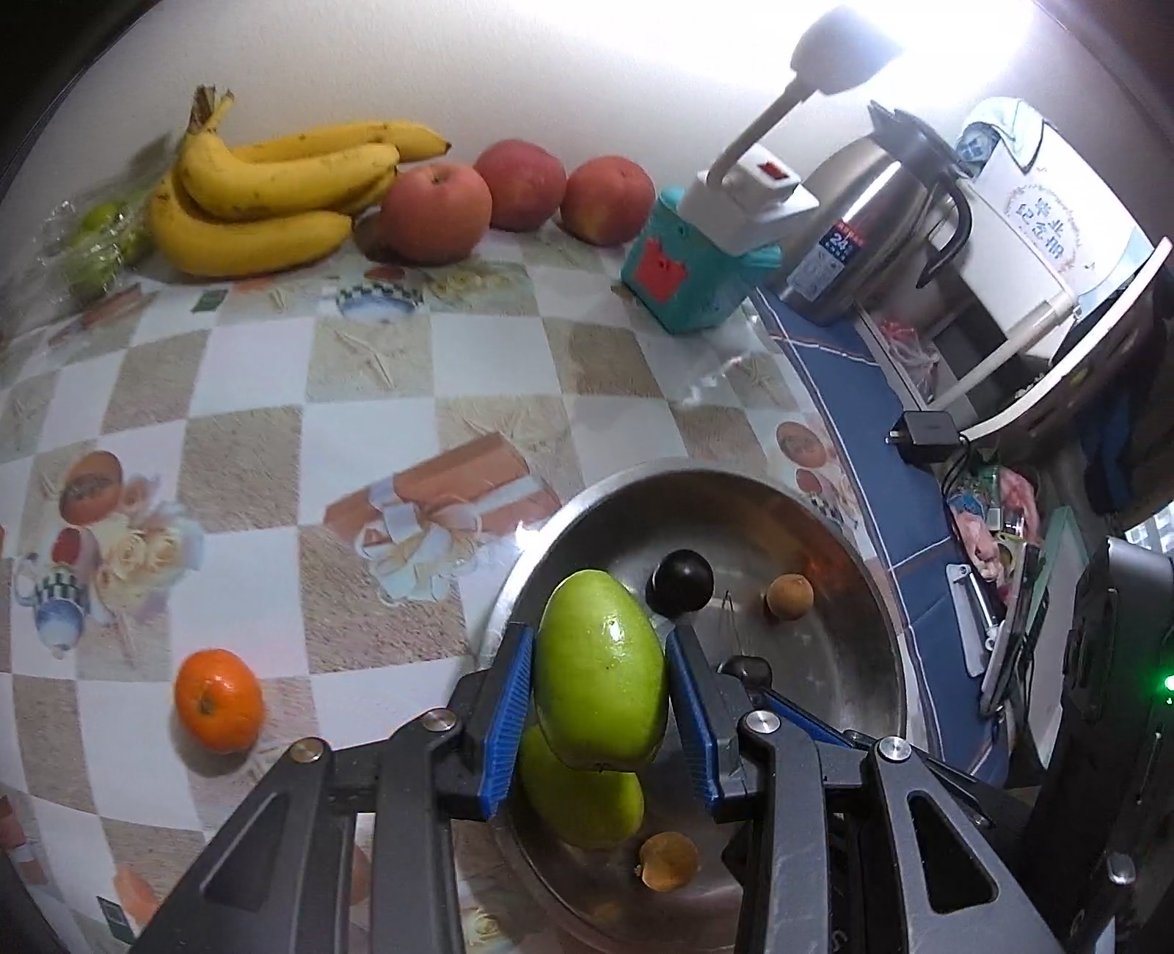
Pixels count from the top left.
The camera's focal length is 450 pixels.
estimated 3D distance, the checked cloth located at (243,441) to the green fruit located at (600,672): 7 inches
distance from camera to the green fruit: 4 inches
distance from camera to the bowl: 9 inches
